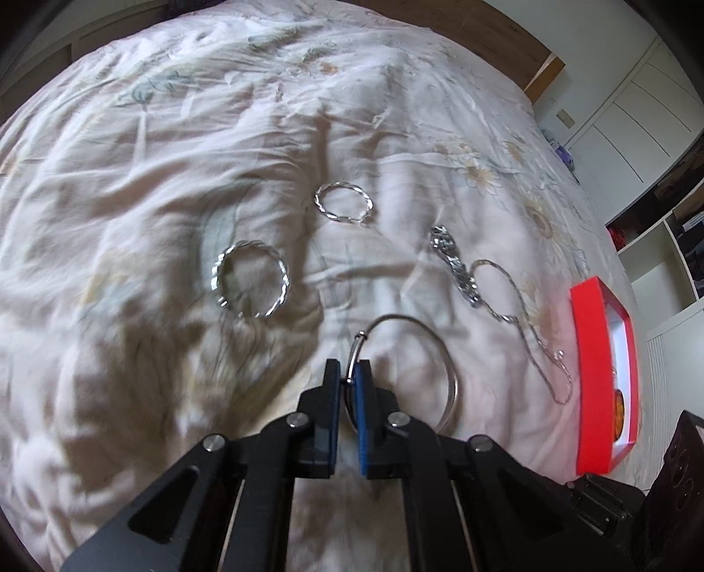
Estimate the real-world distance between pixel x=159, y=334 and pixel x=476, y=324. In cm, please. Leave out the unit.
18.6
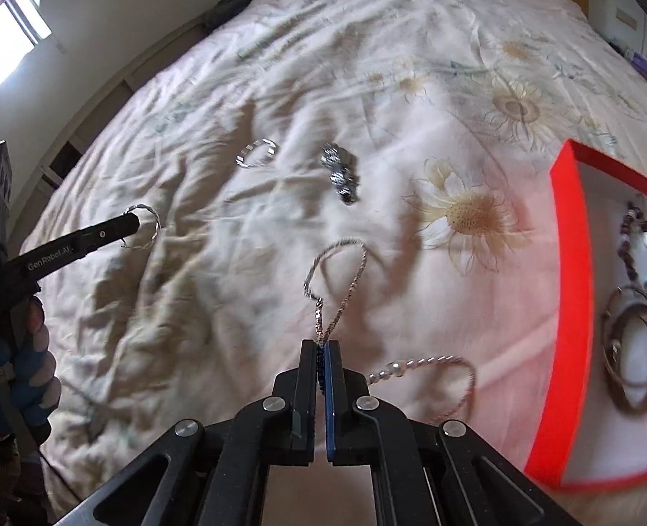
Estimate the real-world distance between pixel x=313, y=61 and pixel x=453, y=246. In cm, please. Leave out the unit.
29.4
